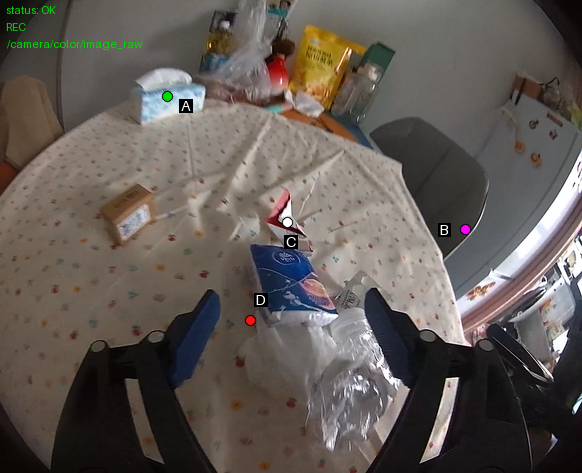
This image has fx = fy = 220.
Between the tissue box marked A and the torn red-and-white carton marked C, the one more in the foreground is the torn red-and-white carton.
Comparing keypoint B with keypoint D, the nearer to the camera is keypoint D.
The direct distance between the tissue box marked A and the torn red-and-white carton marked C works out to 321 millimeters.
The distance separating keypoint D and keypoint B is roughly 653 millimeters.
